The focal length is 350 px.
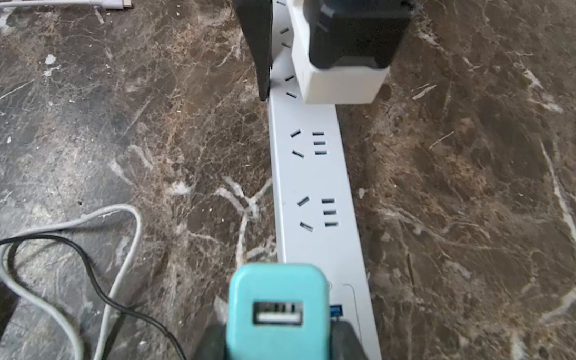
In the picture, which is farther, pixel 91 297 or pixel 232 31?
pixel 232 31

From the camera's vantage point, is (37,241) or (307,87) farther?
(37,241)

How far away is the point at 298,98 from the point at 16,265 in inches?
7.50

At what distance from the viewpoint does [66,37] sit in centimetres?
27.0

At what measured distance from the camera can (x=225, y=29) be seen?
290mm

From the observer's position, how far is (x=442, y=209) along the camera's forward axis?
0.244 m

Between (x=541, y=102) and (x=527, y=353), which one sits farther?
(x=541, y=102)

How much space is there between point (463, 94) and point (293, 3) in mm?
218

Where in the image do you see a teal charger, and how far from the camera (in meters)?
(277,302), 0.091 meters

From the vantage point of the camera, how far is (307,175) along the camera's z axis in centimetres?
20.9

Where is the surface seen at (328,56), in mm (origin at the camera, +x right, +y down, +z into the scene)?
(13, -37, 110)

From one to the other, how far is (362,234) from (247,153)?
9.1 cm

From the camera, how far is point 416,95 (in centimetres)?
28.1

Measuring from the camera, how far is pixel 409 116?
0.273 meters

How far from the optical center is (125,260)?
0.209m

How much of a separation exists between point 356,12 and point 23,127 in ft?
0.805

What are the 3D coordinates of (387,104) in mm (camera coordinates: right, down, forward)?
(78, -56, 275)

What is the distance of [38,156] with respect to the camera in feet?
0.752
